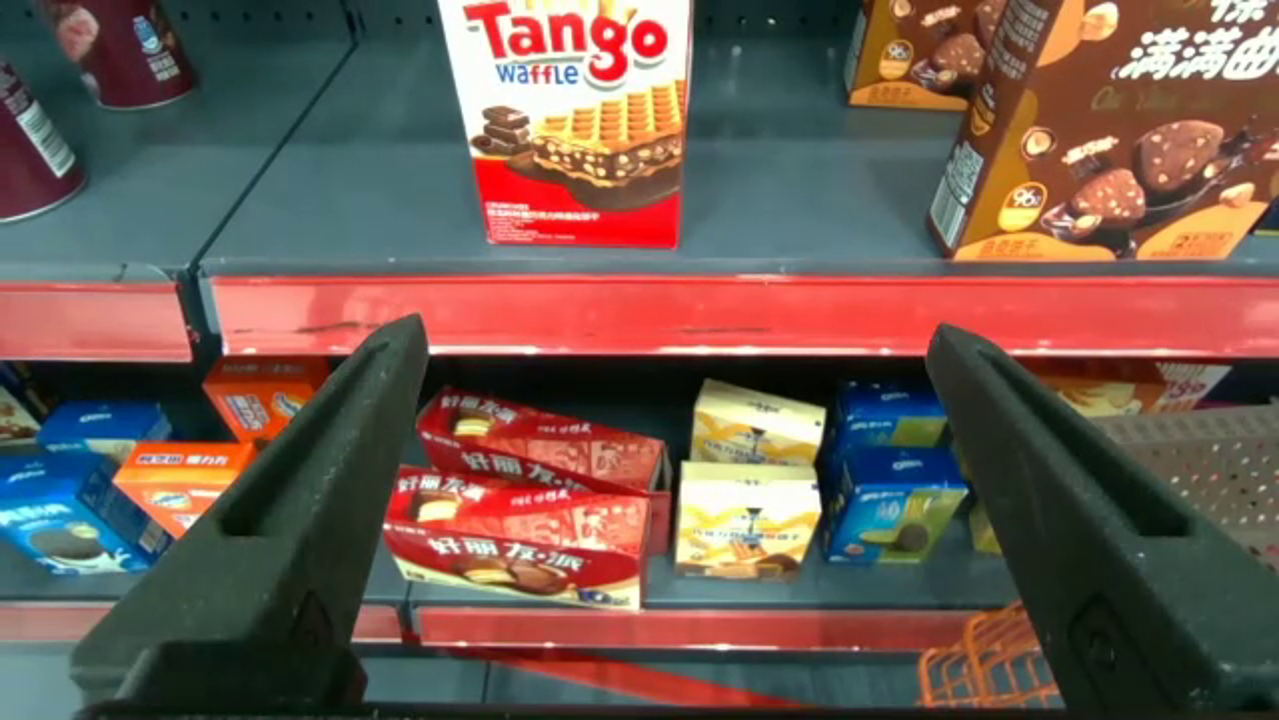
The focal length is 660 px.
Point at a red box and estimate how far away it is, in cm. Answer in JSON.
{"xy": [508, 517], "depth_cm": 57.4}
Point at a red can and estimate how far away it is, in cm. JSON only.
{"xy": [42, 173], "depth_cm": 38.5}
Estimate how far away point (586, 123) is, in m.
0.320
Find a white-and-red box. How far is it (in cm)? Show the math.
Pixel: (570, 67)
Edges: (464, 124), (684, 124)
Span in pixels = 684 - 464 = 220 px
Real span: about 10.8 cm
Distance = focal length * real span / span in pixels = 660 * 10.8 / 220 = 32.4 cm
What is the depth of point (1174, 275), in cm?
34.5
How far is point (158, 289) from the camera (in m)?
0.349
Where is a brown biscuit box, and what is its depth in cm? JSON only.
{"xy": [1112, 167], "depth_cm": 31.9}
